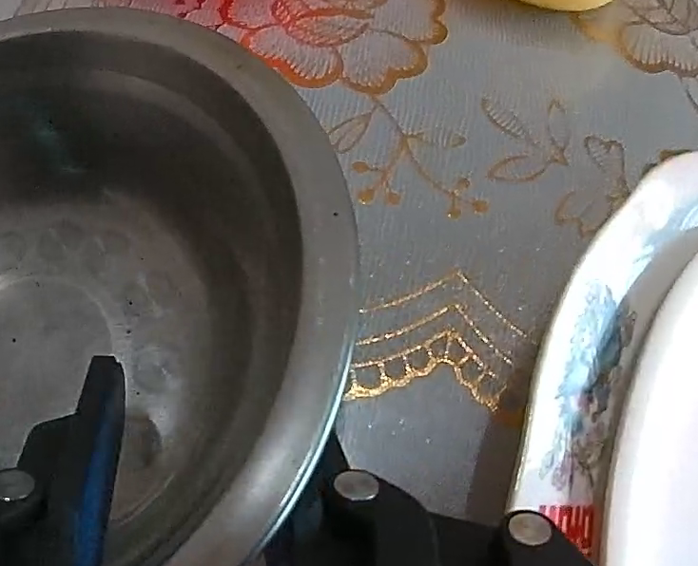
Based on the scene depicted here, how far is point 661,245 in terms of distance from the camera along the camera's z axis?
0.416ft

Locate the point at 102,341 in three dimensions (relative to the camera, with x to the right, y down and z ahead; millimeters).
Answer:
(-65, 17, 145)

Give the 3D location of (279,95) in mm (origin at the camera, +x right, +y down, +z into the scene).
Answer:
(-14, -40, 119)

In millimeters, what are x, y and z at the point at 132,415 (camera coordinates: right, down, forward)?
(-53, 35, 138)

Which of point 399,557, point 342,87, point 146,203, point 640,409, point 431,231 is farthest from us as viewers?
point 342,87

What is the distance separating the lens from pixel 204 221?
143 millimetres

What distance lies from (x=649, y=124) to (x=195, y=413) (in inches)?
7.20

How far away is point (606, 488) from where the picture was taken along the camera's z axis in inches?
4.16

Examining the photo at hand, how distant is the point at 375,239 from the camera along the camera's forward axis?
6.65 inches

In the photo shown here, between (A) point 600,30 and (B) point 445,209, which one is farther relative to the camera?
(A) point 600,30

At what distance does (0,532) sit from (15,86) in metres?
0.120

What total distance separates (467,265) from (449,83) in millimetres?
69

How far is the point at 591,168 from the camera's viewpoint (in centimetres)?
18.3

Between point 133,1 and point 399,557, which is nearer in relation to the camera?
point 399,557

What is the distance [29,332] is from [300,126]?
0.312 feet

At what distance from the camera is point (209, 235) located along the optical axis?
0.470ft

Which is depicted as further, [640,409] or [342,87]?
[342,87]

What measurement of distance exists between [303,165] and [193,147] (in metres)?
0.040

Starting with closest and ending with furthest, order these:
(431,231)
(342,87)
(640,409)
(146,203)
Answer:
(640,409) < (146,203) < (431,231) < (342,87)

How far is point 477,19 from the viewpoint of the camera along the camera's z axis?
210 millimetres

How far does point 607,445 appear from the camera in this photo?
0.111 metres

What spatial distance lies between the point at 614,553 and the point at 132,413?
0.117 meters

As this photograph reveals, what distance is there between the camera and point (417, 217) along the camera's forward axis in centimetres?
17.2
